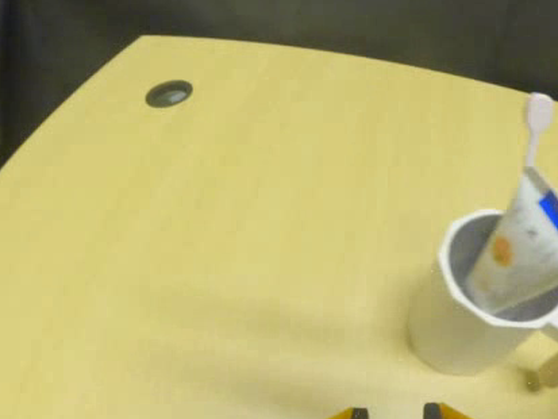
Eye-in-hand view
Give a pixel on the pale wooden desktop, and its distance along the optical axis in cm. (x=172, y=275), 37.0 cm
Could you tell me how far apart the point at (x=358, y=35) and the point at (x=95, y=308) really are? 57.1 cm
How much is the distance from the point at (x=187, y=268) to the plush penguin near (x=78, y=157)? I'd need a view that shows the plush penguin, and this one doesn't.
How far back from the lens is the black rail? I don't see any black rail in this image.
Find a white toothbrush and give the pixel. (x=534, y=126)
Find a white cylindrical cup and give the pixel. (x=470, y=314)
